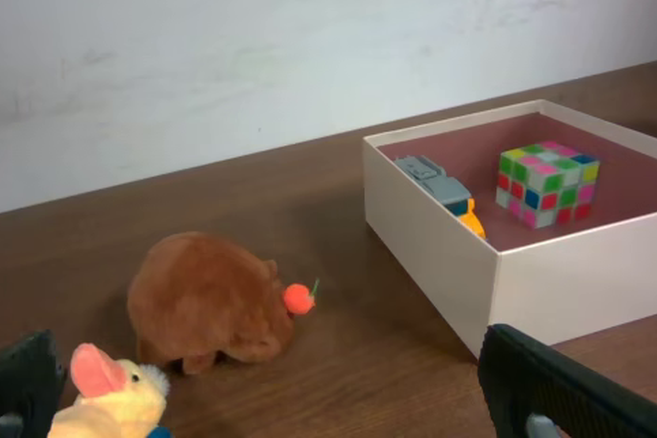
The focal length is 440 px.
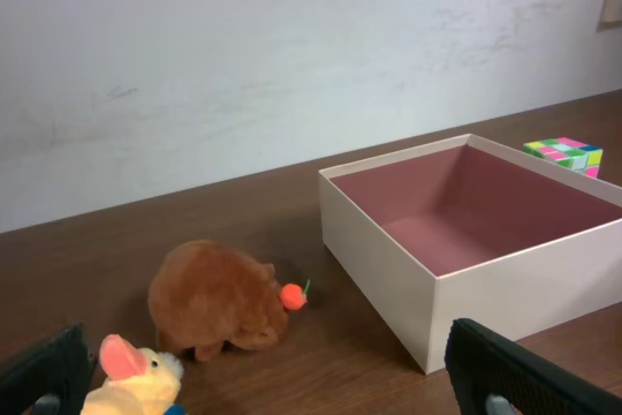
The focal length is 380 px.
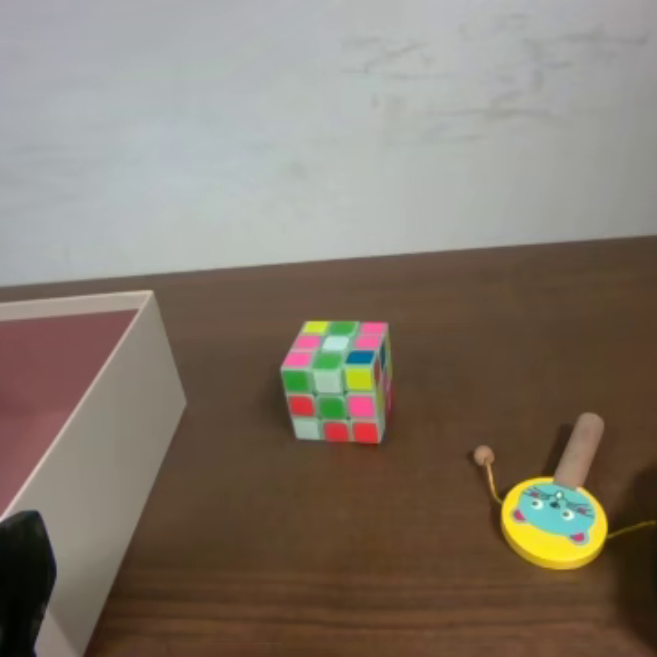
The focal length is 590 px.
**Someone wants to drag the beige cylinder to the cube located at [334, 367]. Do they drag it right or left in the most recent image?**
left

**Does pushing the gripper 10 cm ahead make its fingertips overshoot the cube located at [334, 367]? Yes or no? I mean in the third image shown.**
no

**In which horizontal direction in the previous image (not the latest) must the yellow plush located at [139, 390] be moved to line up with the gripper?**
right

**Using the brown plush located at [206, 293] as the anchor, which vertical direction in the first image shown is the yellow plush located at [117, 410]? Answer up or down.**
down

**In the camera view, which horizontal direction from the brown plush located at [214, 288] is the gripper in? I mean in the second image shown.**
right

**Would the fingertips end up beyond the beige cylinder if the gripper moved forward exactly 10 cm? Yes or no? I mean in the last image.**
no

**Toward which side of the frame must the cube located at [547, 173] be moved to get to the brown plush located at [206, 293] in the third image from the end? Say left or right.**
left

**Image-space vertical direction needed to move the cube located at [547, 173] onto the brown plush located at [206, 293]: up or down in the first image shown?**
down

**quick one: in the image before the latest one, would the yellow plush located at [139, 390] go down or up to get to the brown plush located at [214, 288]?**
up

